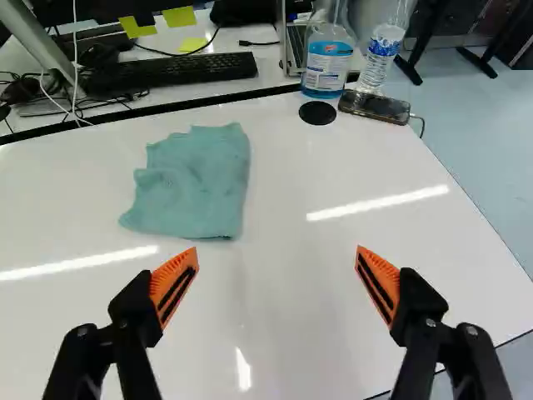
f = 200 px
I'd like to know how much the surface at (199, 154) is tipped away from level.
2°

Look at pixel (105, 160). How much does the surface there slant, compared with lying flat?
0°

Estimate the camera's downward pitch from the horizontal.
58°

